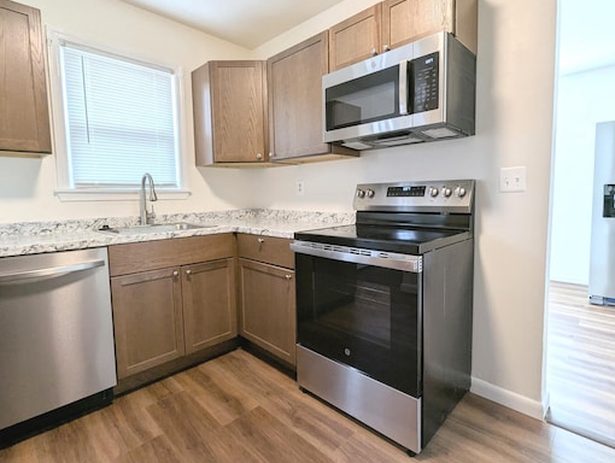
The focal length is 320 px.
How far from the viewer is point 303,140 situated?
2.20 meters

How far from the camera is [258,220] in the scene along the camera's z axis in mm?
3026

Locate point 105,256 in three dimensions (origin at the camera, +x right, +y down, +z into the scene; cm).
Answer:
(-108, 13, 176)

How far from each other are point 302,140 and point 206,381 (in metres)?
1.68

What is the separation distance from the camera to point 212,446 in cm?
152

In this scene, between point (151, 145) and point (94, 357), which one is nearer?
point (94, 357)

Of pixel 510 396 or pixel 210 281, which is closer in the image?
pixel 510 396

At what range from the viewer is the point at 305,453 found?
4.78ft

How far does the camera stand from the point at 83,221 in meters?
2.22

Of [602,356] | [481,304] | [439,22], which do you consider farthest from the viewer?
[602,356]

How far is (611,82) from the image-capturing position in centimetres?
330

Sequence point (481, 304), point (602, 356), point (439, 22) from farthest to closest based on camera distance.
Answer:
point (602, 356), point (481, 304), point (439, 22)

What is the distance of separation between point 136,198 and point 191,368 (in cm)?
130

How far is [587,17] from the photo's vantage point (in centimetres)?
234

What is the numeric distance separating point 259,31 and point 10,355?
2.73 metres

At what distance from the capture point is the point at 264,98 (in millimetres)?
2473

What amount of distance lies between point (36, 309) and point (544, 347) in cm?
247

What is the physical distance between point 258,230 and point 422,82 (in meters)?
1.29

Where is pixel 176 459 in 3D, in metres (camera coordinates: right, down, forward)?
(-0.56, 0.99, 1.46)

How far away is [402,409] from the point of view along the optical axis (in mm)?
1418

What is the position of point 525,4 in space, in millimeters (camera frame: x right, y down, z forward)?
(1057, -1104, 1460)

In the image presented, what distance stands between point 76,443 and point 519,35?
9.42 feet

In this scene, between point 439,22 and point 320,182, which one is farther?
point 320,182
